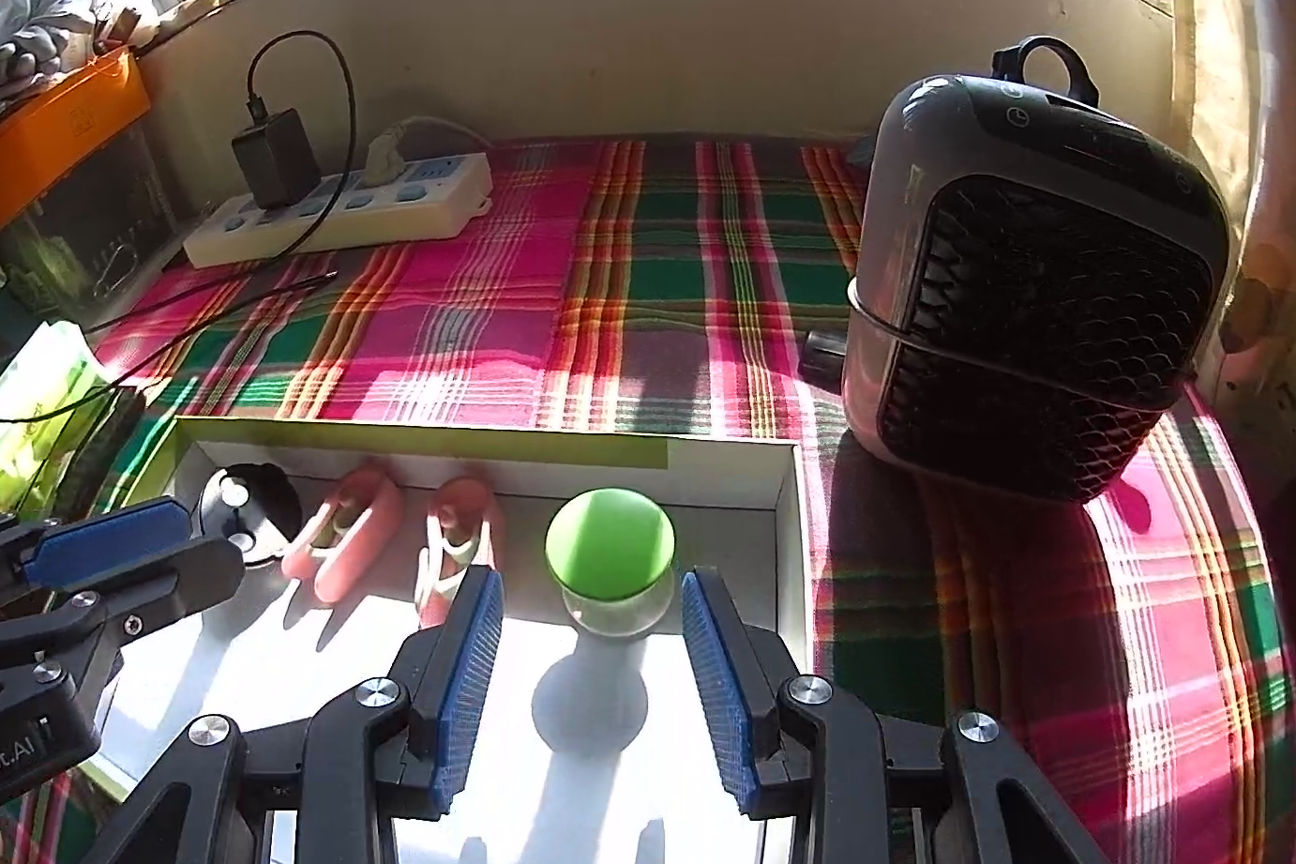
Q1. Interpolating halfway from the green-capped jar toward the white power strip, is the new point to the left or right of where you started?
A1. Left.

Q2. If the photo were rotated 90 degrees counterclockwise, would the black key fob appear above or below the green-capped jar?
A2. Below.

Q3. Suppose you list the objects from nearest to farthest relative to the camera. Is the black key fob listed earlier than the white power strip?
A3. Yes.

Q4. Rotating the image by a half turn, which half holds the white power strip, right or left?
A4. Right.

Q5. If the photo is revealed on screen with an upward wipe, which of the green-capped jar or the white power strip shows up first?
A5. The green-capped jar.

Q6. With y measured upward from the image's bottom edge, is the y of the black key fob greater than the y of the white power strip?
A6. No.

